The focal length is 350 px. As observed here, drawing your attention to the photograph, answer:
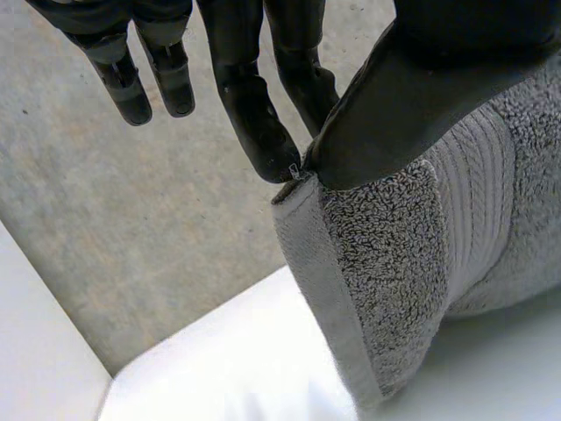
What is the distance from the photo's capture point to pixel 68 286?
23.97 inches

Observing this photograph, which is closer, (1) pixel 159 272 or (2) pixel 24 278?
(2) pixel 24 278

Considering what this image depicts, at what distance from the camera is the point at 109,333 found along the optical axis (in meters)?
0.632

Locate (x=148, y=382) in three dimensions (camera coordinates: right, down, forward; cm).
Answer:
(-20.0, 25.6, 51.5)

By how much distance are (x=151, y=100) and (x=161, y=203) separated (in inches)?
7.46

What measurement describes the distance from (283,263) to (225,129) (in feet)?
0.960

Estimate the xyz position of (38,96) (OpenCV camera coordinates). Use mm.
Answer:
(-411, -197, 576)

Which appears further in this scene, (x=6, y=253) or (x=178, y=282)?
(x=178, y=282)

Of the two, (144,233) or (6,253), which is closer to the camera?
(6,253)

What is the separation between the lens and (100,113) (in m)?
0.603

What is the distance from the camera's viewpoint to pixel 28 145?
22.74 inches

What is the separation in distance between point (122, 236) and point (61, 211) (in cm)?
10.8

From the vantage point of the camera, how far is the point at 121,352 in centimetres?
63.9

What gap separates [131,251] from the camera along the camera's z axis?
63.3cm

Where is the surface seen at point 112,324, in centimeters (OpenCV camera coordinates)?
(-31.2, 20.5, 63.3)

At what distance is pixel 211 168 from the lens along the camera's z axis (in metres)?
0.661

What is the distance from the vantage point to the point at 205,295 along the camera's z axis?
2.213ft

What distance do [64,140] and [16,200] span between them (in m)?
0.128

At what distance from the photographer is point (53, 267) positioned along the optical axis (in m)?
0.600

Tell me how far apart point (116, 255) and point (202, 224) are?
0.542ft

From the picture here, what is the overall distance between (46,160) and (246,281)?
0.419 metres
